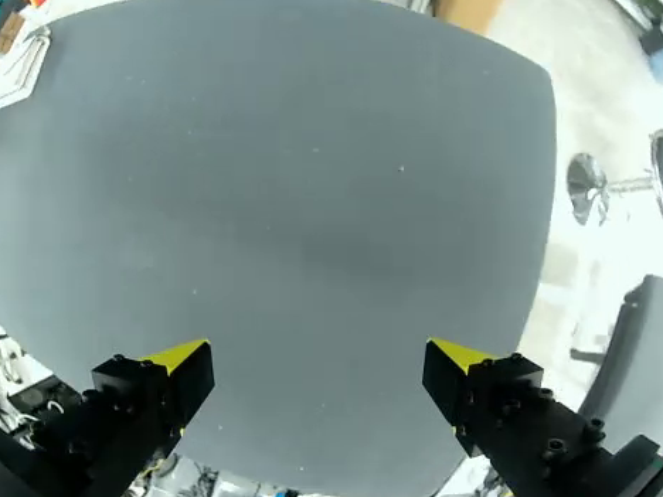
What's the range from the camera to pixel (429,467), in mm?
Depth: 332 mm.

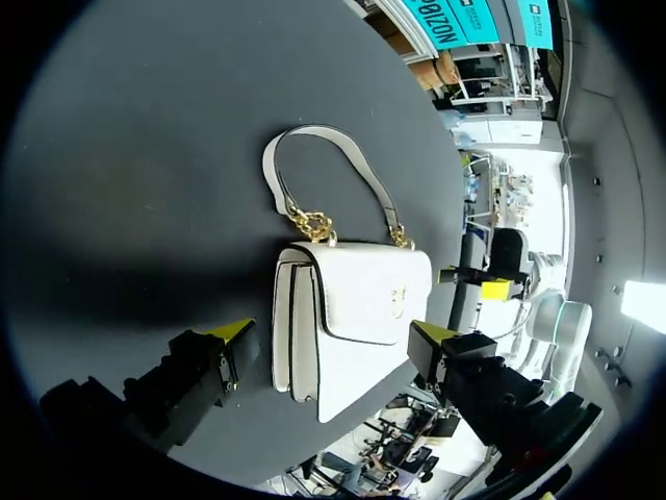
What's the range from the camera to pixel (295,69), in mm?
Depth: 145 mm.

